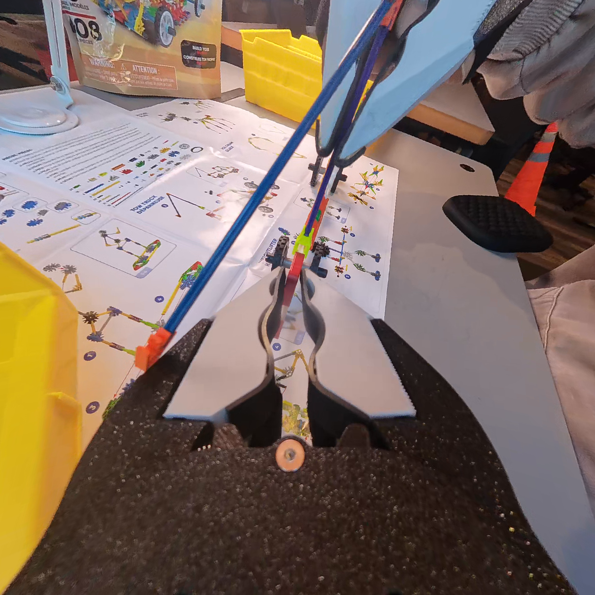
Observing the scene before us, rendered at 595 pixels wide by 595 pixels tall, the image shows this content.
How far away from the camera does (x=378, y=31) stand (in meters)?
0.098

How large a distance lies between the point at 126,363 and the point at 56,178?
0.774 ft

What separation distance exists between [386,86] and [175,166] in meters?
0.305

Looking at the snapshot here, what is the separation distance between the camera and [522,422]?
207 mm

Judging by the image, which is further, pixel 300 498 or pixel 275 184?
pixel 275 184

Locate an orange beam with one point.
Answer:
(318,222)

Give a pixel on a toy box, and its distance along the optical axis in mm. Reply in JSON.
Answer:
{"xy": [145, 48], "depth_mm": 393}

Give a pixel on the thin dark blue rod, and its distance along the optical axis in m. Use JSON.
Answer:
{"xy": [322, 190], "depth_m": 0.140}

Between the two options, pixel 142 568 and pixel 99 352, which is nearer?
pixel 142 568

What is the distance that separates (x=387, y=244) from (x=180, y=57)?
0.471 meters

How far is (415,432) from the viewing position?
0.061 metres

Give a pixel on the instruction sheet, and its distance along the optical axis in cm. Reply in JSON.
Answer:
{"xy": [129, 193], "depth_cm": 27.3}

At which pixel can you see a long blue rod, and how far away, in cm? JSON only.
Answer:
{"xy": [251, 212], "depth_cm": 10.1}

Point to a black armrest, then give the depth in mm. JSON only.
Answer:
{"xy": [495, 222], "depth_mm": 382}

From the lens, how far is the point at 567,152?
8.864 feet

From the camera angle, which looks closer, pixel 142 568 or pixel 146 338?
pixel 142 568

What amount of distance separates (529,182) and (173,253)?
2.663 m

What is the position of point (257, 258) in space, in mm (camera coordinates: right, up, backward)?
(-41, 40, -257)

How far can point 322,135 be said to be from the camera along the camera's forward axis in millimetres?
112

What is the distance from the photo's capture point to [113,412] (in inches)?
2.50

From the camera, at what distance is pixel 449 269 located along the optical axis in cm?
31.8

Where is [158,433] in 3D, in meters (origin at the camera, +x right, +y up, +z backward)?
(-0.033, -0.032, -0.060)

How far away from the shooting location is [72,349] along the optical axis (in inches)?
5.45
